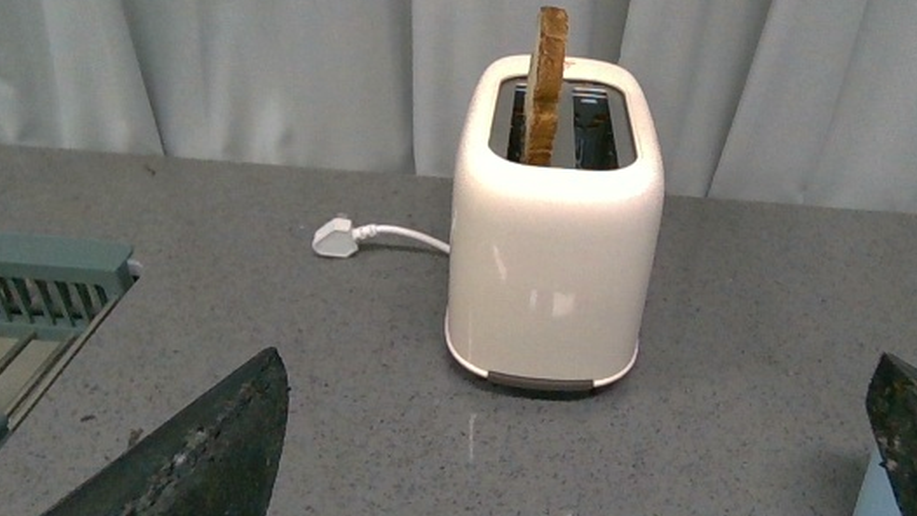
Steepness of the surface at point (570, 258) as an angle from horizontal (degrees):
89
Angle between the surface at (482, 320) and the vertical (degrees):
2
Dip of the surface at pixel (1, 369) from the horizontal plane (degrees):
10
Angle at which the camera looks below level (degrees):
35
